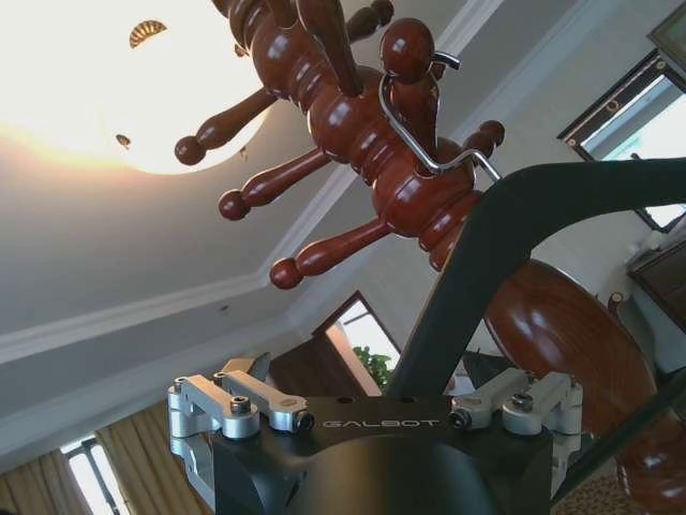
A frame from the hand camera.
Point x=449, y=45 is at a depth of 2.4 metres.
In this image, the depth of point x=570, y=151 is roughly 3.0 metres.
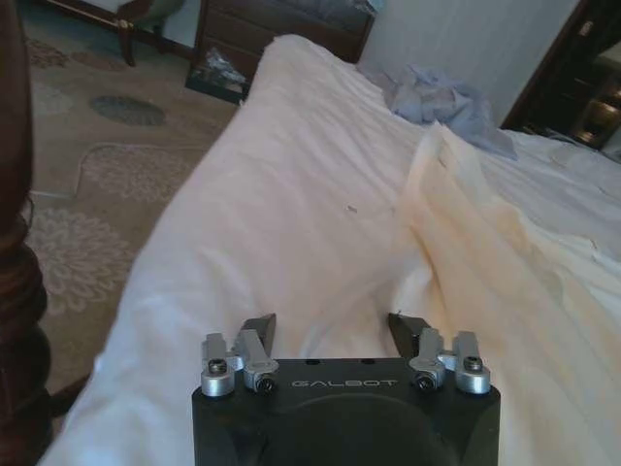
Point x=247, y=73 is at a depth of 2.8 metres.
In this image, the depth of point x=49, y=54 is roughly 2.1 metres.
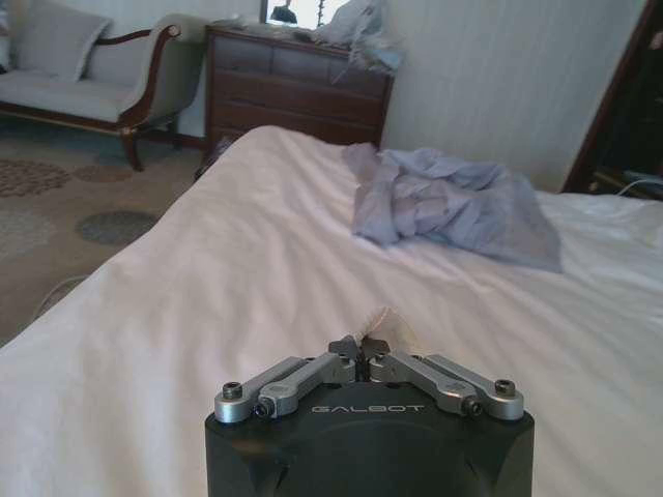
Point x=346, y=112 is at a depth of 2.6 metres.
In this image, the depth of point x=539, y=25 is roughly 2.7 metres.
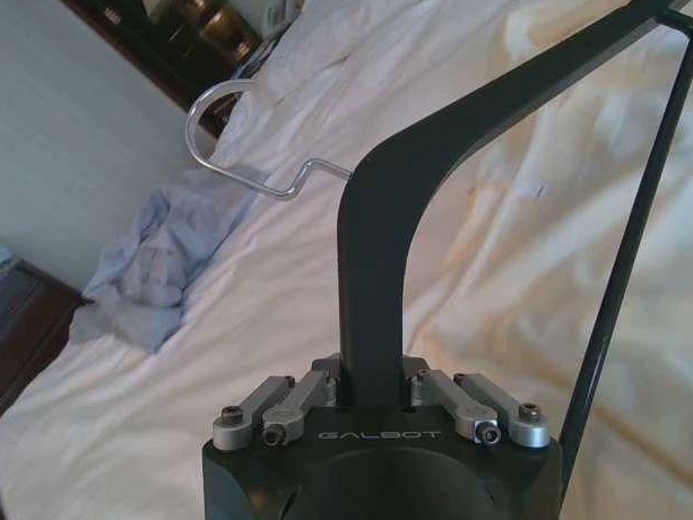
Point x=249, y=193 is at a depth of 0.8 metres.
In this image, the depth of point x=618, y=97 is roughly 0.3 metres.
